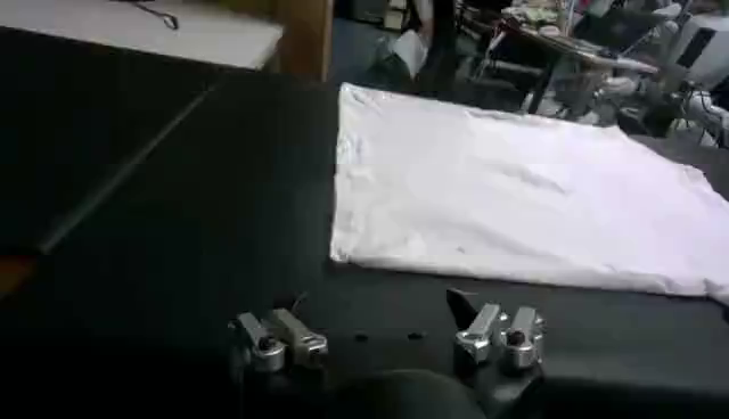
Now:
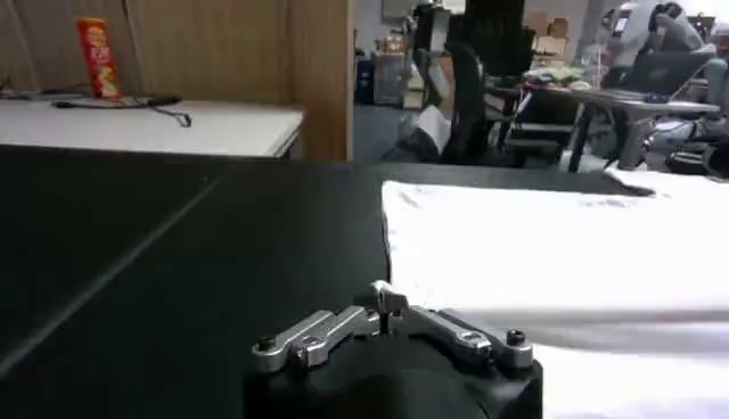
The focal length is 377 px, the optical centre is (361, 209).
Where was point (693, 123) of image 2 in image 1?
[638, 81]
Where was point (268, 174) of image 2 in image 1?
[256, 85]
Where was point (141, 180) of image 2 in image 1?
[149, 79]
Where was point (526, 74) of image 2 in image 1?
[504, 11]
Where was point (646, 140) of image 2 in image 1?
[596, 92]
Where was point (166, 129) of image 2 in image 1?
[153, 29]
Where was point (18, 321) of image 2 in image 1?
[102, 168]
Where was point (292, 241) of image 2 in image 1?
[278, 139]
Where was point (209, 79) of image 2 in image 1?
out of view
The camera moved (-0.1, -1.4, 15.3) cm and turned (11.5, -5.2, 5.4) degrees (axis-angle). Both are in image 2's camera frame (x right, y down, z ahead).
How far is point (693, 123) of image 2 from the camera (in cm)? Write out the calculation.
Same point in image 1: (638, 81)
Lens distortion: small
Without the rotation = (638, 81) rotated by (-11.5, 5.2, -5.4) degrees = (667, 128)
Parallax in x = 667 - 693 = -26 px
Pixels from centre = 667 - 361 = 306 px
Depth = (focal length * move right - pixels from centre * move ahead) / parallax = (377 * (-0.1) - 306 * 15.3) / (-26) = (-37.7 - 4681.8) / (-26) = -4719.5 / (-26) = 181.5 cm
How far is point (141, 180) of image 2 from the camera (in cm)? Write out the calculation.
Same point in image 1: (149, 79)
Lens distortion: small
Without the rotation = (149, 79) rotated by (-11.5, 5.2, -5.4) degrees = (193, 180)
Parallax in x = 193 - 141 = 52 px
Pixels from centre = 193 - 361 = -168 px
Depth = (focal length * move right - pixels from centre * move ahead) / parallax = (377 * (-0.1) - (-168) * 15.3) / 52 = (-37.7 - (-2570.4)) / 52 = 2532.7 / 52 = 48.7 cm
